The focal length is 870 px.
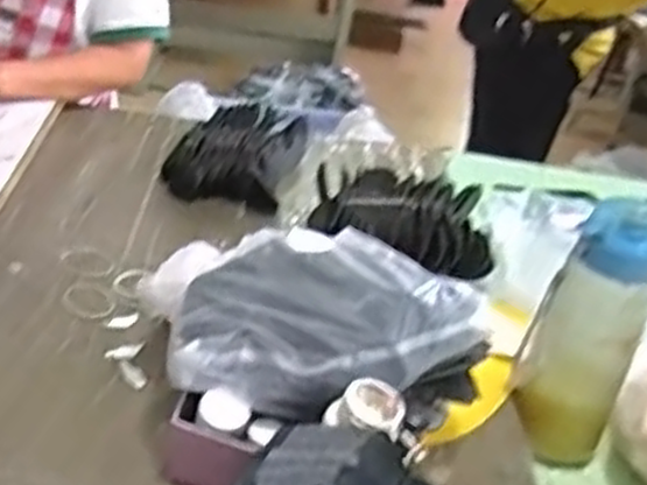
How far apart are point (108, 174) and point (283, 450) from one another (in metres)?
0.607

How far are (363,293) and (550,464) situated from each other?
0.896ft

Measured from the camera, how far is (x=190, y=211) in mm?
1076

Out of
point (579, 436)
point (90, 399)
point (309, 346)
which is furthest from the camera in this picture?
point (579, 436)

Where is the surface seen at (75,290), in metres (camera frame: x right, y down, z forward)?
(-0.254, 0.051, 0.874)

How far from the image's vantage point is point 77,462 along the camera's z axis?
668 millimetres

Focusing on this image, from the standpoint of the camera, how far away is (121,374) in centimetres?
77.2

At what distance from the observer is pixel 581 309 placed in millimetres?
773

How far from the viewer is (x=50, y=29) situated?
1197 mm

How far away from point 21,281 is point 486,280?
47.3 centimetres

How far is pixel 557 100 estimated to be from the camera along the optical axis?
1973 millimetres

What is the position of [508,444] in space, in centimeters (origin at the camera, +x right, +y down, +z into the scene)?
(14.7, 16.5, 77.4)

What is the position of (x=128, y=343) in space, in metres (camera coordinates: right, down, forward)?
(-0.183, 0.096, 0.813)

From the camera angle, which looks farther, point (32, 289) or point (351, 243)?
point (32, 289)

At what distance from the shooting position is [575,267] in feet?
2.518

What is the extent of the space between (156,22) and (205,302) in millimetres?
708

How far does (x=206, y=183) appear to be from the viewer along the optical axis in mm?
1056

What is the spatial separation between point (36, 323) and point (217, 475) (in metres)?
0.251

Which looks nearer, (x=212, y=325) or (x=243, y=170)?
(x=212, y=325)

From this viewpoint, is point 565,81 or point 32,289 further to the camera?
point 565,81

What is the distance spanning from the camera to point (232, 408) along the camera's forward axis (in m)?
0.654

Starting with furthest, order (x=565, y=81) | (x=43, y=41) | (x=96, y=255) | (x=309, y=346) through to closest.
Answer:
1. (x=565, y=81)
2. (x=43, y=41)
3. (x=96, y=255)
4. (x=309, y=346)

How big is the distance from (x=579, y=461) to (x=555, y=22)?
1209mm
